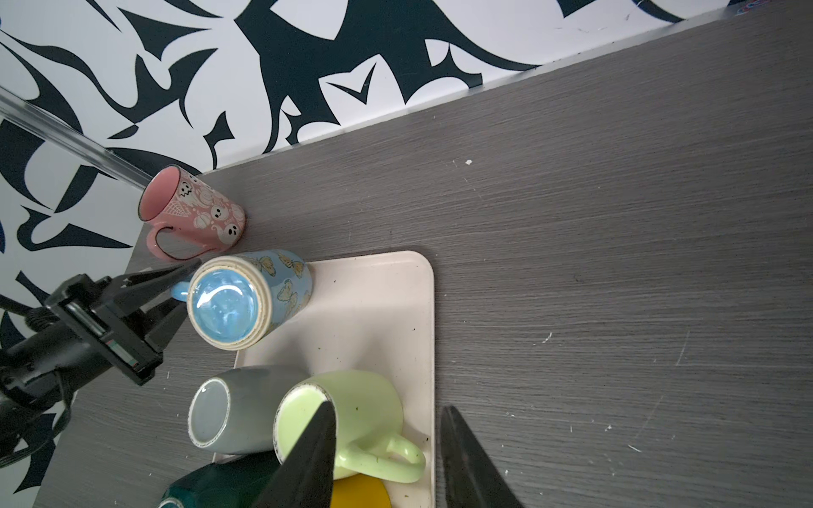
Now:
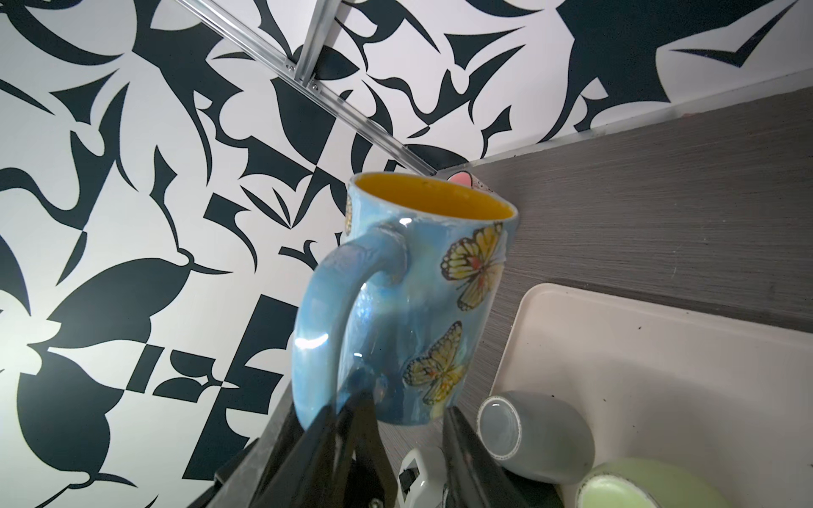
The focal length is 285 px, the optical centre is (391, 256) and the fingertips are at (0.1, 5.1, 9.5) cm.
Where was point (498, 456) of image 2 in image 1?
[207, 442]
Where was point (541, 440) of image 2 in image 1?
[256, 401]
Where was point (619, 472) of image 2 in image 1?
[308, 381]
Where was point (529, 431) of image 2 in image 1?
[239, 395]
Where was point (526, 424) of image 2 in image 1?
[235, 392]
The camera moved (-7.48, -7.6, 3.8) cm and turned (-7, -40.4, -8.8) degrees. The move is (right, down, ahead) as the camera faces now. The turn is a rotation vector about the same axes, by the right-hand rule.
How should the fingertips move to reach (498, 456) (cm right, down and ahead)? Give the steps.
Same point in image 1: (207, 442)
Lens distortion: small
Corrected for the turn = (207, 442) rotated by (7, 40.4, 8.8) degrees = (414, 360)
Disparity in y = 360 - 456 = -96 px
Pixels from centre = 360 - 256 = 104 px
Depth = (focal length * move down - pixels from centre * move ahead) / disparity = (285 * (-7.6) - 104 * 3.8) / (-96) = (-2166 - 395.2) / (-96) = -2561.2 / (-96) = 26.7 cm
Right of the camera ≈ 10.1 cm
Down from the camera ≈ 17.5 cm
Offset = (right, down, depth) - fingertips = (10.1, 17.5, 26.7) - (0.1, 5.1, 9.5) = (10.0, 12.4, 17.2) cm
Would the fingertips close on that exact spot? no
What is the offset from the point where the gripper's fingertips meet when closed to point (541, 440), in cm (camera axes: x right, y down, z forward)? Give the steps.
Same point in image 1: (256, 401)
Lens distortion: small
Corrected for the turn = (256, 401) rotated by (7, 40.4, 8.8) degrees = (453, 345)
Disparity in y = 345 - 440 = -95 px
Pixels from centre = 345 - 256 = 89 px
Depth = (focal length * move down - pixels from centre * move ahead) / disparity = (285 * (-7.6) - 89 * 3.8) / (-95) = (-2166 - 338.2) / (-95) = -2504.2 / (-95) = 26.4 cm
Right of the camera ≈ 14.0 cm
Down from the camera ≈ 15.9 cm
Offset = (right, down, depth) - fingertips = (14.0, 15.9, 26.4) - (0.1, 5.1, 9.5) = (13.9, 10.8, 16.9) cm
Would the fingertips close on that exact spot? no
